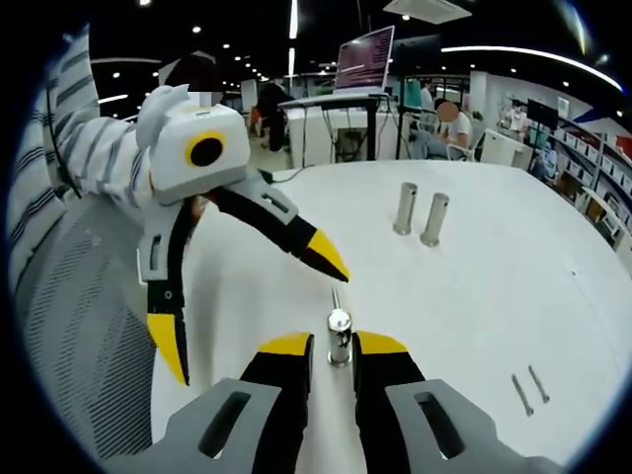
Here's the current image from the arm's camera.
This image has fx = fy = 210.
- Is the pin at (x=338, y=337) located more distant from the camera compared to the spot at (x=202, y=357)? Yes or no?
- No
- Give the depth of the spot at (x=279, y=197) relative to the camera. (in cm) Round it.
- It's roughly 17 centimetres from the lens.
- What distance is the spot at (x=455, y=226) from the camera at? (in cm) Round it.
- About 27 centimetres from the camera.
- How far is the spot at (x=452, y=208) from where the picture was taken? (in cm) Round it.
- About 31 centimetres.
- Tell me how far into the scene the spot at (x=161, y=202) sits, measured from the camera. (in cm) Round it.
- I'd say 11 centimetres.
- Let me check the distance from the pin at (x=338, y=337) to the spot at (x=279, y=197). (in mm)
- About 121 millimetres apart.
